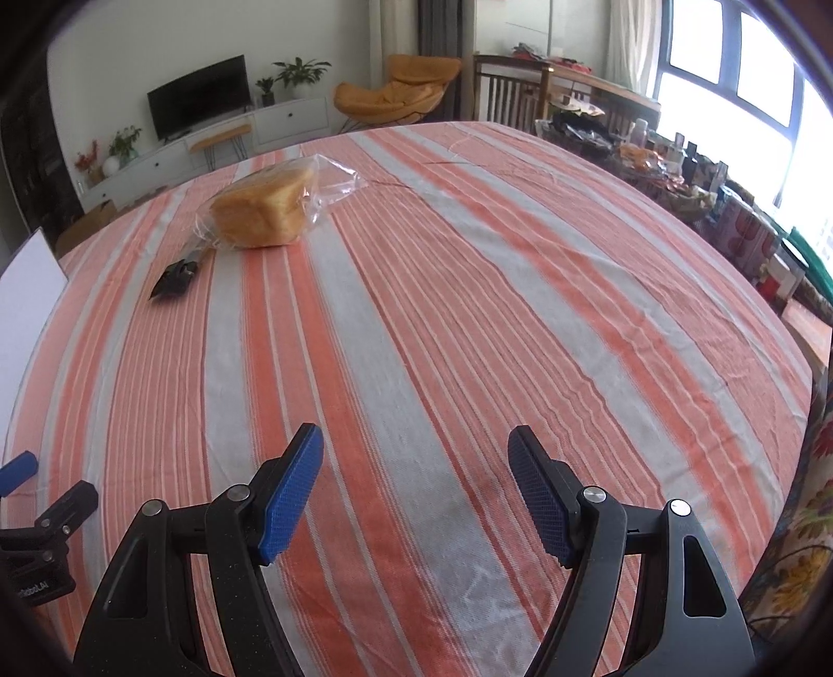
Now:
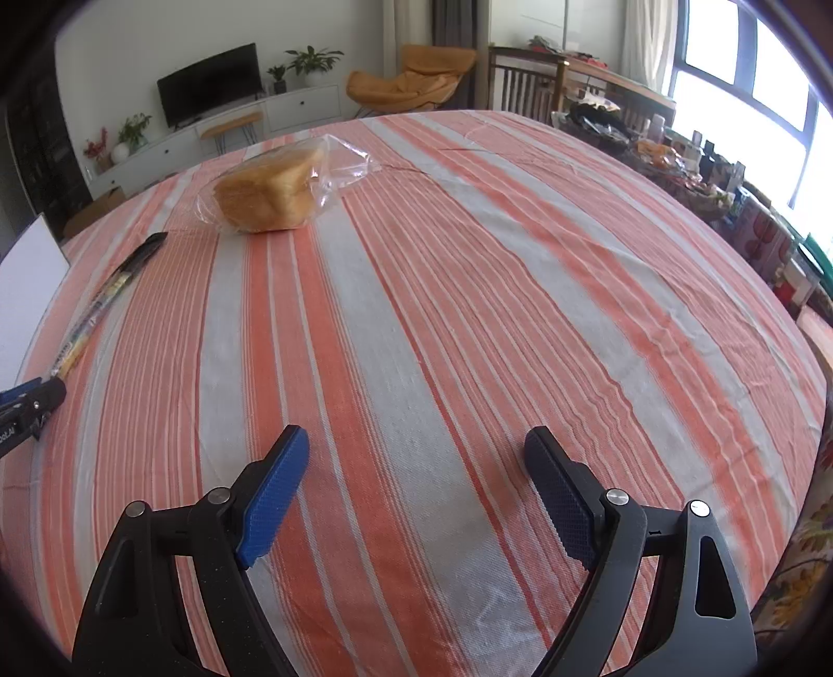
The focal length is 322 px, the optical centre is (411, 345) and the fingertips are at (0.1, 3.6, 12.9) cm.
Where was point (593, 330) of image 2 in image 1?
[567, 331]
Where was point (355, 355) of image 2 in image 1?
[348, 364]
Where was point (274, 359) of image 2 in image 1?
[273, 367]
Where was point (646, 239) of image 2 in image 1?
[623, 242]
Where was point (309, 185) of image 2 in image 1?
[301, 204]
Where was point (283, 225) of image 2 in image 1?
[277, 241]
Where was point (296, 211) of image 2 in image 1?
[289, 228]
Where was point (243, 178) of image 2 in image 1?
[238, 197]
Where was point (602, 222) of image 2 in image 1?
[579, 229]
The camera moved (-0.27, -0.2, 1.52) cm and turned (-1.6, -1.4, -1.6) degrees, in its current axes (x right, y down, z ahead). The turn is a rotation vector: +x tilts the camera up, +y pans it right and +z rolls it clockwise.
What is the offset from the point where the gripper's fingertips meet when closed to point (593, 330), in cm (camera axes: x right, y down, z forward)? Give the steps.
In image 1: (567, 331)
Lens distortion: too large to triangulate
Depth ≈ 15.0 cm
Right of the camera ≈ 9.6 cm
Down from the camera ≈ -0.8 cm
Offset = (right, down, depth) − fingertips = (9.6, -0.8, 15.0) − (0.1, 3.6, 12.9) = (9.5, -4.4, 2.1) cm
Between the fingers? no
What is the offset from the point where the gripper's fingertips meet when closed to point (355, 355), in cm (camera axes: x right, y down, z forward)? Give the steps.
In image 1: (348, 364)
Lens distortion: small
Without the rotation = (348, 364) rotated by (1.6, 1.4, 1.6) degrees = (356, 353)
Shift in y = 353 − 355 = -2 px, too small to triangulate
Depth ≈ 14.4 cm
Right of the camera = (x − centre x) × depth / focal length = (355 − 411) × 14.4 / 322 = -2.5 cm
Down from the camera = (y − centre y) × depth / focal length = (355 − 345) × 14.4 / 322 = 0.4 cm
Offset = (right, down, depth) − fingertips = (-2.5, 0.4, 14.4) − (0.1, 3.6, 12.9) = (-2.6, -3.2, 1.5) cm
Between the fingers? no
